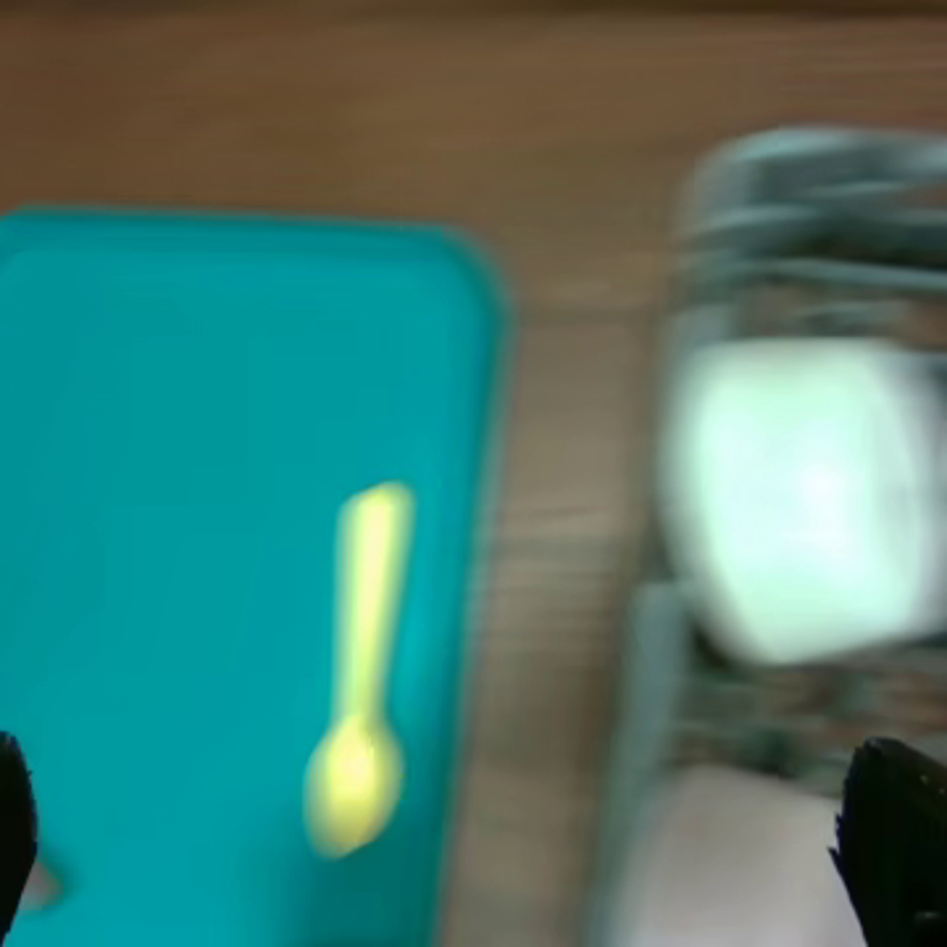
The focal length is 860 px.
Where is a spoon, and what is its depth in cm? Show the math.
Location: (356, 758)
Opposite edges: (344, 853), (391, 482)
Size in the image = √((391 − 344)² + (853 − 482)²) = 374 px
Real size ≈ 16.6 cm
Distance = focal length × real size / size in the image = 860 × 16.6 / 374 = 38.2 cm
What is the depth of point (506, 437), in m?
0.401
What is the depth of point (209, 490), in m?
0.420
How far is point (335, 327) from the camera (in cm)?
42.2
